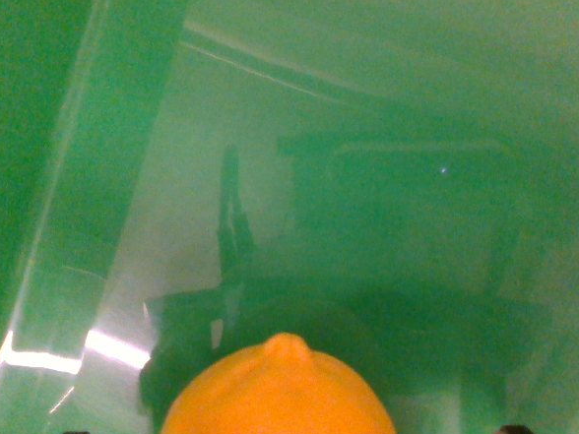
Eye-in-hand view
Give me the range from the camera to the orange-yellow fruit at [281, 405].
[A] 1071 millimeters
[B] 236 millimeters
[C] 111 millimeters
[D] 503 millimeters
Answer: C
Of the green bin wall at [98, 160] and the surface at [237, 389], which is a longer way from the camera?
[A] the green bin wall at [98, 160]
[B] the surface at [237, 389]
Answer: A
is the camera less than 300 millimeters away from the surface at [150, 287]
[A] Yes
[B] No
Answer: A
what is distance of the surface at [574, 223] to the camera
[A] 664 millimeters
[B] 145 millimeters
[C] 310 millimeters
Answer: B
